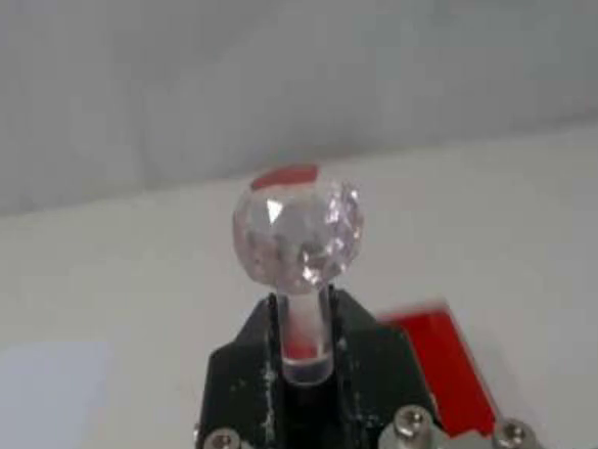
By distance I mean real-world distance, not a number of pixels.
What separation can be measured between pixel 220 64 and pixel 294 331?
0.963ft

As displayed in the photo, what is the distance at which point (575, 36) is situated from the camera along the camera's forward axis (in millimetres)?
378

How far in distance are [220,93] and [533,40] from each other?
23.6 cm

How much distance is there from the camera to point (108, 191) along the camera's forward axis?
42.0cm

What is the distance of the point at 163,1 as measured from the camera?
0.364 meters

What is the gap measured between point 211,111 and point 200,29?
0.158 feet

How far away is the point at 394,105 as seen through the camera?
1.290ft

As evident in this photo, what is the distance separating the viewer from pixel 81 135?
40.1 centimetres

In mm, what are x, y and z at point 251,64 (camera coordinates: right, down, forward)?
(-36, -91, 381)

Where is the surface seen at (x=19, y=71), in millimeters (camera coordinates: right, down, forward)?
(-218, -90, 382)

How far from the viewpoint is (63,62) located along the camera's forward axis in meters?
0.380

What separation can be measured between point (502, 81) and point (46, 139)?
365 mm

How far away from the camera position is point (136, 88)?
0.388 metres

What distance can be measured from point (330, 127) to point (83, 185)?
212 millimetres

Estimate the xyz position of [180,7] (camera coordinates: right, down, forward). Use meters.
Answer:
(-0.087, -0.119, 0.366)

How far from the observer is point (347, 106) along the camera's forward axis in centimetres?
39.3

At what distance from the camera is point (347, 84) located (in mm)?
386

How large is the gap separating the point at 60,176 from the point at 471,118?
0.340 meters
